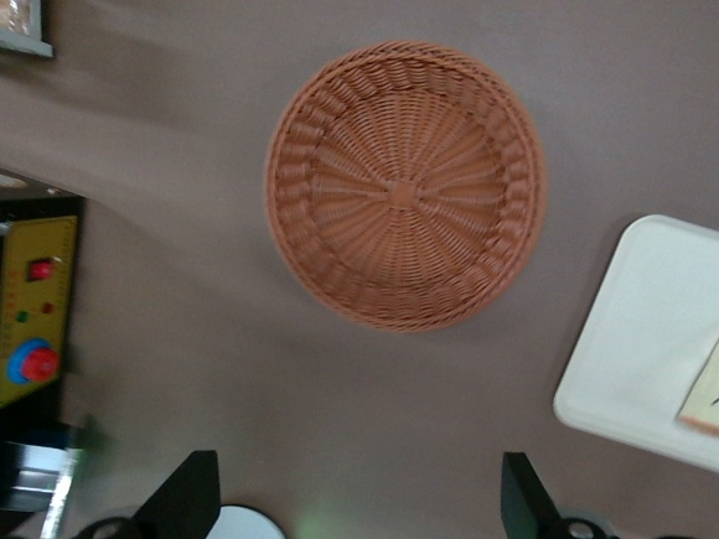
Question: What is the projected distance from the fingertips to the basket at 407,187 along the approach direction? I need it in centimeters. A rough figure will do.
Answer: about 40 cm

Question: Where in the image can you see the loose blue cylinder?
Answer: I don't see a loose blue cylinder.

